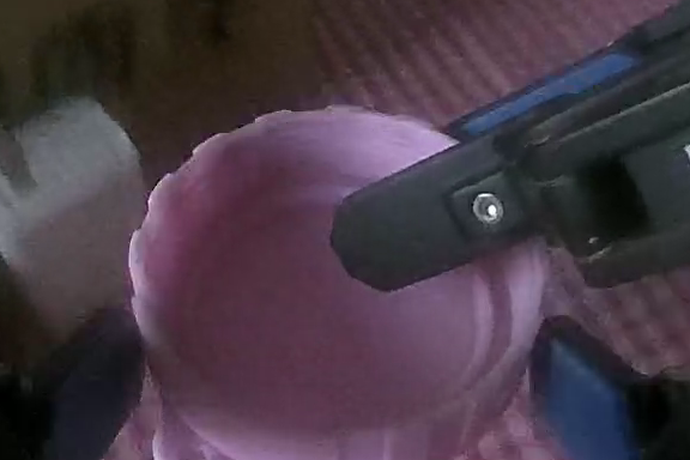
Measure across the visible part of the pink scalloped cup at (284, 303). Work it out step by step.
Real span: about 6.8 cm
Edge pixels: (131, 309), (544, 295)
Apparent span = sqrt((544 - 131)^2 + (309 - 295)^2) = 413 px
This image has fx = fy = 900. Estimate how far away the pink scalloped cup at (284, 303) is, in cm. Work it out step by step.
Depth = focal length * real span / apparent span = 900 * 6.8 / 413 = 14.8 cm
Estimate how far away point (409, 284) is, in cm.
15.2
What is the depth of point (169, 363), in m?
0.140
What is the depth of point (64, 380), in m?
0.111
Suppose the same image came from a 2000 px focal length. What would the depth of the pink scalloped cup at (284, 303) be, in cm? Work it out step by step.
Depth = focal length * real span / apparent span = 2000 * 6.8 / 413 = 32.9 cm
